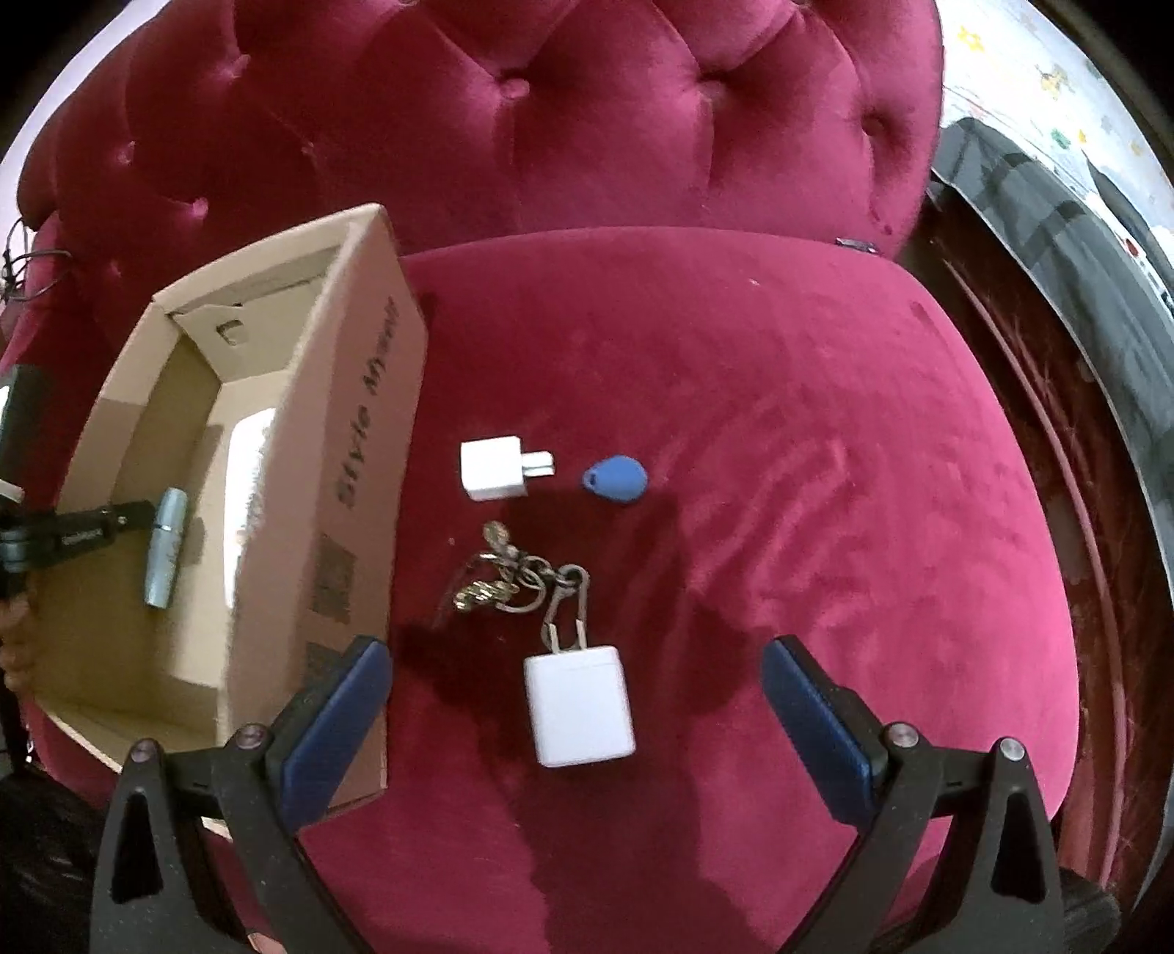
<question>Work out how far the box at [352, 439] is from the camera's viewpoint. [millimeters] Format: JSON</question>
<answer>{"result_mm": 188}</answer>
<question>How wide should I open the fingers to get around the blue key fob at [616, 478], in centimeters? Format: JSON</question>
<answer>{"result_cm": 3.1}</answer>
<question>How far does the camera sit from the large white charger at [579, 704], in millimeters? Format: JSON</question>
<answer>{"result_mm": 182}</answer>
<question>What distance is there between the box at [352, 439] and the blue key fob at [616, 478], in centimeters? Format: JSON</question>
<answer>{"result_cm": 13.7}</answer>
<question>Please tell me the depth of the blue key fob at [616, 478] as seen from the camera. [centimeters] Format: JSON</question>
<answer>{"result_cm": 24.4}</answer>
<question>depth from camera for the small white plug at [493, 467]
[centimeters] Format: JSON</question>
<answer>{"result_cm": 22.5}</answer>
